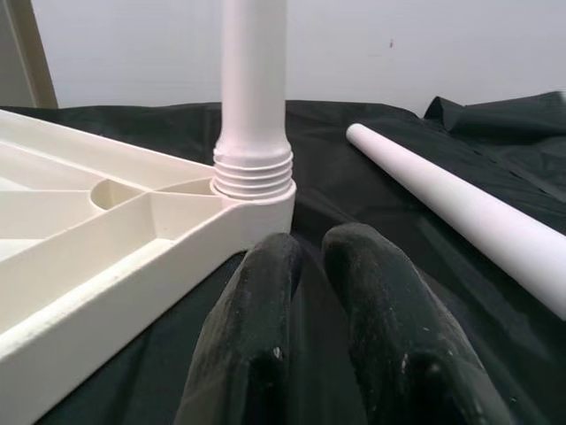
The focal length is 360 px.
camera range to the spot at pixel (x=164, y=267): 15.7 centimetres
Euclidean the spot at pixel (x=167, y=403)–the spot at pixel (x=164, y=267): 5.4 centimetres
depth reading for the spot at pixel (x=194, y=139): 38.0 centimetres
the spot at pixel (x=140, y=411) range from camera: 12.6 centimetres
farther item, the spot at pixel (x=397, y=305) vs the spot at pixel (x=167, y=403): the spot at pixel (x=167, y=403)
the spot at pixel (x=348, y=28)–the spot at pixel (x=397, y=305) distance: 53.1 centimetres
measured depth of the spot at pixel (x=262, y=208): 20.2 centimetres
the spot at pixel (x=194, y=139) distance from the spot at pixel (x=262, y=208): 21.0 centimetres
